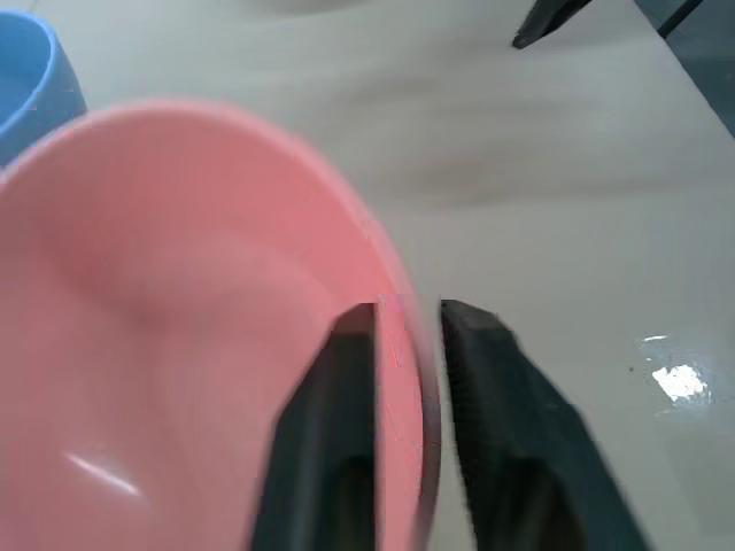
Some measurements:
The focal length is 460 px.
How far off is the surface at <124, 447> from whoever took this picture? 133 millimetres.
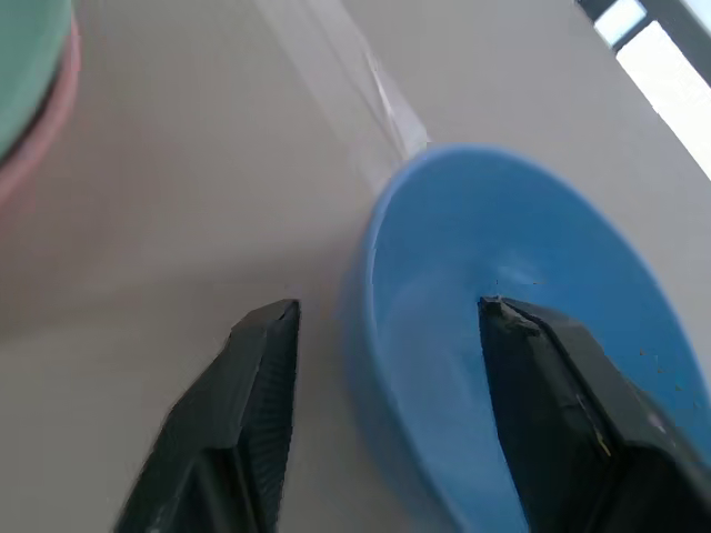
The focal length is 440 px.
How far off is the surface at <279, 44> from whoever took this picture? 224 millimetres.
